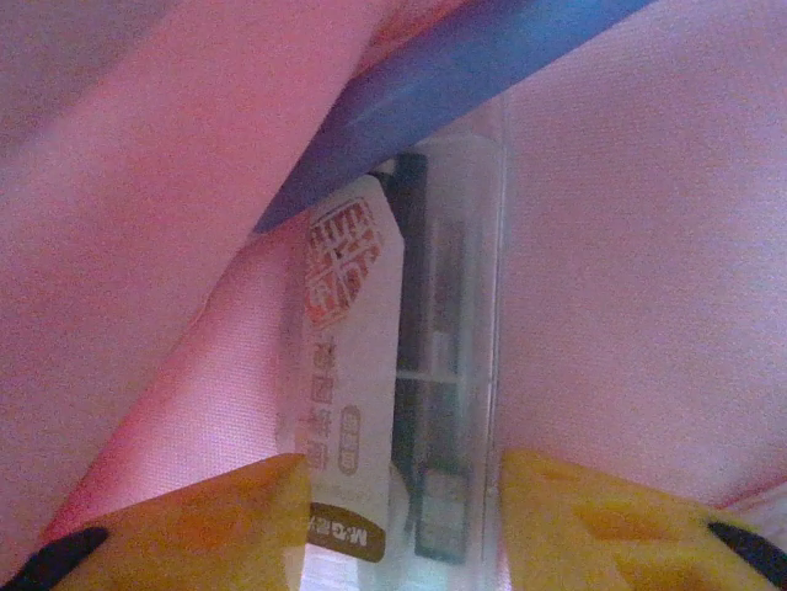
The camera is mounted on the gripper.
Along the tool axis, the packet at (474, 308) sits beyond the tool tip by 0.9 inches.
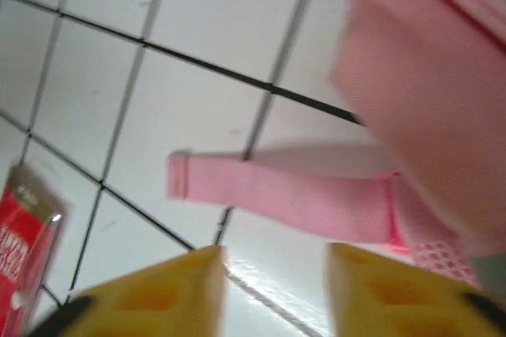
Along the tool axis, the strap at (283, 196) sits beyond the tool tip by 2.5 inches.
